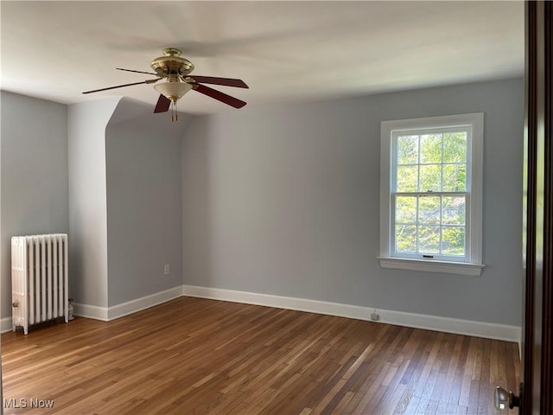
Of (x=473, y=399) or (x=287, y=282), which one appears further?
(x=287, y=282)

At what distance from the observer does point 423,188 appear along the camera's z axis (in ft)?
13.6

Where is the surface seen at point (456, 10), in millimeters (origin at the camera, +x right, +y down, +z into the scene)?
(1032, -1126, 2293)

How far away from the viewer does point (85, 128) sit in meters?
4.54

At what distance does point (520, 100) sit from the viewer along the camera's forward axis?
3.67m

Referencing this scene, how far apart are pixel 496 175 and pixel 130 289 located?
4143 millimetres

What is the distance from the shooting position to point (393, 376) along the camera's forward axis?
10.0 ft

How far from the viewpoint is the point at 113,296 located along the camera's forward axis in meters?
4.55

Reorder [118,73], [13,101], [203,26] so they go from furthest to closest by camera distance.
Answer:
[13,101] → [118,73] → [203,26]

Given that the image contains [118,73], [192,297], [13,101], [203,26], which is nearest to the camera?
[203,26]

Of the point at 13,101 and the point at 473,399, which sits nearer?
the point at 473,399

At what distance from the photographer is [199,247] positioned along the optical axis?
5.48 metres

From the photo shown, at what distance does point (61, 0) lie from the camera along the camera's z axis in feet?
7.00

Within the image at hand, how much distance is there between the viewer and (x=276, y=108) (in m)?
4.84

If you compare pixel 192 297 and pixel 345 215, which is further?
pixel 192 297

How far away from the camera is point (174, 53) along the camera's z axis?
284 cm

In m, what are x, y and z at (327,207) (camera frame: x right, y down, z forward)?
(0.59, 0.00, 4.58)

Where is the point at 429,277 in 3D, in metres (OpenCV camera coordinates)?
(1.56, 0.71, 4.10)

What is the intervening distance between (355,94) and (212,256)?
2758 mm

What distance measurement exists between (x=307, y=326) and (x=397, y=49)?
2788mm

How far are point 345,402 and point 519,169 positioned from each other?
8.60 ft

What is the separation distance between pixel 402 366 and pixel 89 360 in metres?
2.60

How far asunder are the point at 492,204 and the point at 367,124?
1481 millimetres
